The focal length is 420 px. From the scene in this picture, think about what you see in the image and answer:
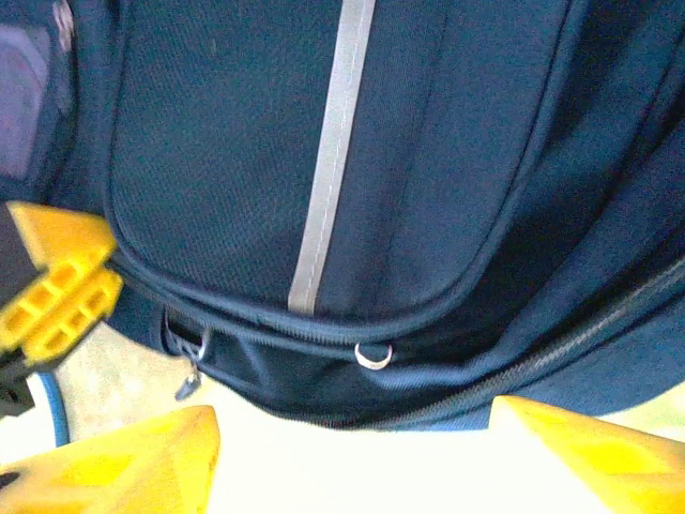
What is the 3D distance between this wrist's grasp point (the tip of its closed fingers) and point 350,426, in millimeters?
79

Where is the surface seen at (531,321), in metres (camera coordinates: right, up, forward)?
(0.061, -0.021, 0.135)

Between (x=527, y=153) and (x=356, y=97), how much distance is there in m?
0.054

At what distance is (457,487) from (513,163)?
12.9 cm

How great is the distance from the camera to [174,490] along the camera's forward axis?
0.072 meters

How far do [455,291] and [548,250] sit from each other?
3.8 centimetres

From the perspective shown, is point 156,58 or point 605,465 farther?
point 156,58

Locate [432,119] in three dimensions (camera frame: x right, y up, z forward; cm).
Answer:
(2.6, 4.2, 12.6)

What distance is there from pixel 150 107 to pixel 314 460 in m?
0.176

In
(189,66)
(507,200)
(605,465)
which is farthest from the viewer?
(189,66)

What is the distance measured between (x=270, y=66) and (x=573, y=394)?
5.89 inches

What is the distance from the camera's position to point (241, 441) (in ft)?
0.745

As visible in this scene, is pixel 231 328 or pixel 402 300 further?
pixel 231 328

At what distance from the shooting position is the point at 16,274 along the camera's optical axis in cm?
16.2

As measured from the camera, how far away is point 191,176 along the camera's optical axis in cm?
16.0

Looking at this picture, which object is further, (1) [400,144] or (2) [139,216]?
(2) [139,216]

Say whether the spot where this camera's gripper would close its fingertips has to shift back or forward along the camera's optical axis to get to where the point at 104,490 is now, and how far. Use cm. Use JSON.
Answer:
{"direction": "back", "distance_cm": 3.4}

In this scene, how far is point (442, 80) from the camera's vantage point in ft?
0.404

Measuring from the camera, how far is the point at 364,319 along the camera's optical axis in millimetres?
140

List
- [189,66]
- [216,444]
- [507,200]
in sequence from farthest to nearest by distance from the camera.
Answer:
[189,66], [507,200], [216,444]

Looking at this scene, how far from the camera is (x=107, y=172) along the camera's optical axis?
0.179 metres

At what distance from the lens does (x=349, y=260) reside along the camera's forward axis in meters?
0.139

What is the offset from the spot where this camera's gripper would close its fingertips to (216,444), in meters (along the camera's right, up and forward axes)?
(-0.031, -0.006, 0.002)

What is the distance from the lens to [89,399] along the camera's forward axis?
0.999 feet

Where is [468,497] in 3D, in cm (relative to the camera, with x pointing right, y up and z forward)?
(4.9, -9.5, 16.5)

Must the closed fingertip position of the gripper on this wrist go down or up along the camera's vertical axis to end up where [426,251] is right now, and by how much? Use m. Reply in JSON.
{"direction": "up", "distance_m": 0.039}

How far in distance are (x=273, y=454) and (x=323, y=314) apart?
0.373 feet
